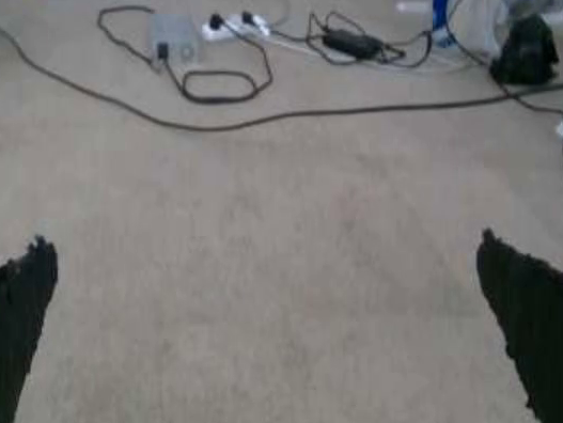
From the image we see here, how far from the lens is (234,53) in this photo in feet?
5.11

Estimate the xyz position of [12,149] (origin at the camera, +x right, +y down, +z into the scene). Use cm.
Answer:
(-54.5, -9.6, 101.3)

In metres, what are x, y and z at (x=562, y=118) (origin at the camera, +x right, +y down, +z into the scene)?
(0.710, -0.175, 1.423)

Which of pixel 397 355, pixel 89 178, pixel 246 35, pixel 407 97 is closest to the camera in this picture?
pixel 397 355

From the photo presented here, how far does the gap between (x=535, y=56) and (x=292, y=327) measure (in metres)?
1.14

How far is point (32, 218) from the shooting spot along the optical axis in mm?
847

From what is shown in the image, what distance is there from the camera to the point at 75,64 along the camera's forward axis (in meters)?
1.40

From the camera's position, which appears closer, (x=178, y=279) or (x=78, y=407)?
(x=78, y=407)

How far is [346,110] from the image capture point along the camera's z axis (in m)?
1.33

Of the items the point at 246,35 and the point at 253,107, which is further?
the point at 246,35

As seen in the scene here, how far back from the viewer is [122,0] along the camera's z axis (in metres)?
1.92

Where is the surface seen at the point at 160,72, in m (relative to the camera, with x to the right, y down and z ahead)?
(-0.328, -0.281, 1.401)

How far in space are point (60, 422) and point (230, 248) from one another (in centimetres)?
35.9

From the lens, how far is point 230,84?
1374 millimetres

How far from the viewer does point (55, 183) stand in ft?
3.07

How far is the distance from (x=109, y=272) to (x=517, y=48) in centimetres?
127.1

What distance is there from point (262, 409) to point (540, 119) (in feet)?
3.60

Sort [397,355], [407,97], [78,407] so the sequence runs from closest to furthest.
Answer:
[78,407], [397,355], [407,97]

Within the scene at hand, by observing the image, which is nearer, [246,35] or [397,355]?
[397,355]

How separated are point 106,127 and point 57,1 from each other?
3.001 ft

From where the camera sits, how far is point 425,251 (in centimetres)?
90.3

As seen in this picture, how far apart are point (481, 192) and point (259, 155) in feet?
1.46

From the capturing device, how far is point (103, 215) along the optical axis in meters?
0.88
